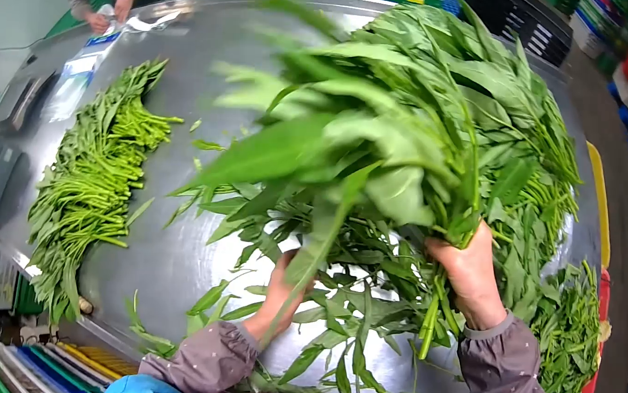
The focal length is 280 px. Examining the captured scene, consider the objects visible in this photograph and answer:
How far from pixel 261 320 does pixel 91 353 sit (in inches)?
49.80

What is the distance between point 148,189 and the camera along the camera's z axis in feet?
1.86

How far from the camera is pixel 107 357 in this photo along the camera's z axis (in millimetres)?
928

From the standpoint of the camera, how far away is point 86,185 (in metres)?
0.47

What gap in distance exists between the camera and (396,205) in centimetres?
16.4

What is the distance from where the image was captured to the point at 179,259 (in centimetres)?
50.2

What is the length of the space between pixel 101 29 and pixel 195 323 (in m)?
1.18

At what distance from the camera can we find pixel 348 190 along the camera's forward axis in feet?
0.54

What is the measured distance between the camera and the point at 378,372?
422 millimetres

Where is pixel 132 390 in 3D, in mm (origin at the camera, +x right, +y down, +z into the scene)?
(-175, 190, 185)

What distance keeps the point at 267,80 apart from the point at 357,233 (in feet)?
1.11

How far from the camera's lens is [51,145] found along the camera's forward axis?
25.63 inches

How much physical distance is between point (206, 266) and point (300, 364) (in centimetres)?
25.4

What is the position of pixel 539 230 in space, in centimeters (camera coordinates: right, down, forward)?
(40.7, 5.3, 38.5)

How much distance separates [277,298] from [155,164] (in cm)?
44.7

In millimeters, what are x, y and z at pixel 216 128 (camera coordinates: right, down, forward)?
(-225, -161, 617)

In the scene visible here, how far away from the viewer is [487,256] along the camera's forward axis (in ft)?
0.80
